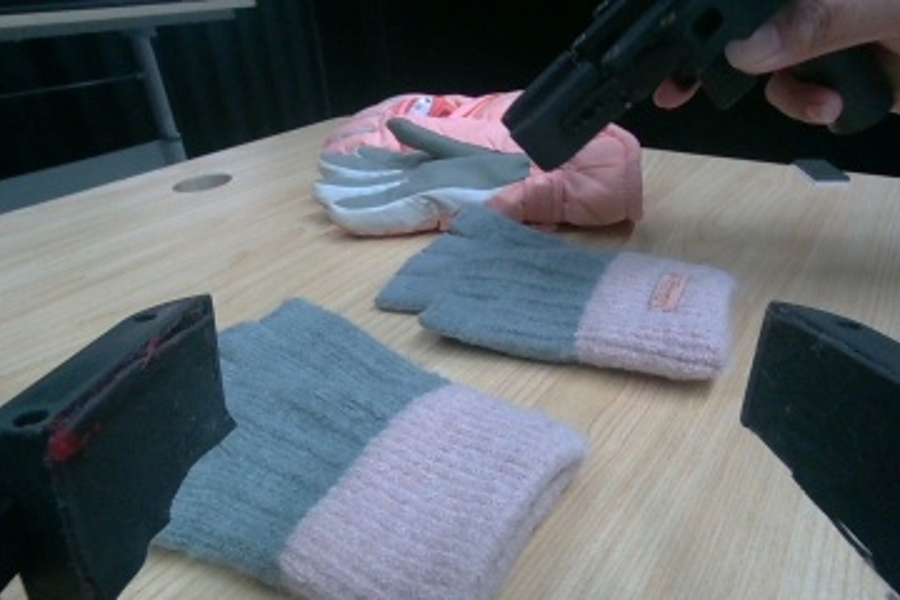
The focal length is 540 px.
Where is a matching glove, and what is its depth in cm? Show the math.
Pixel: (541, 298)
Opposite edges: (410, 259), (729, 341)
Size in pixels = √((729 − 410)² + (341 − 259)²) = 329 px
Real size ≈ 15.1 cm
Distance from the camera = focal length × real size ÷ size in pixels = 540 × 15.1 ÷ 329 = 24.8 cm
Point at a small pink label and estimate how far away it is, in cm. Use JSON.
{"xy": [668, 288], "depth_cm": 23.0}
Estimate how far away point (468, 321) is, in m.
0.230
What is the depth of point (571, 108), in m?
0.211
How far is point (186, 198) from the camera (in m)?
0.436
